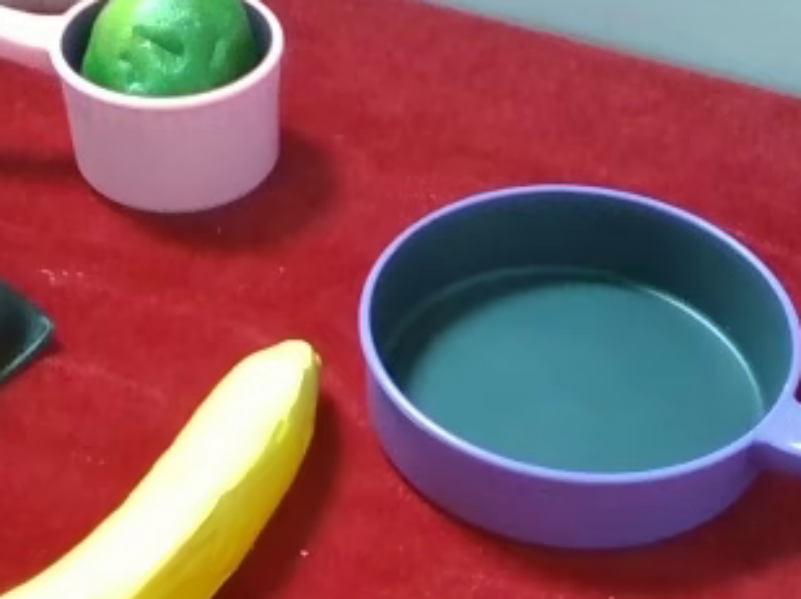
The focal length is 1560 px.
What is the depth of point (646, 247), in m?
0.57
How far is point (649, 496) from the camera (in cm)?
47.4
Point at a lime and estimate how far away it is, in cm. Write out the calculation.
Pixel: (169, 37)
Edge pixels: (81, 64), (243, 10)
Span in pixels = sqrt((243 - 81)^2 + (64 - 10)^2) = 171 px
True span: about 6.5 cm
Depth = focal length * true span / span in pixels = 1560 * 6.5 / 171 = 59.3 cm
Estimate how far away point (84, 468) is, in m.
0.52
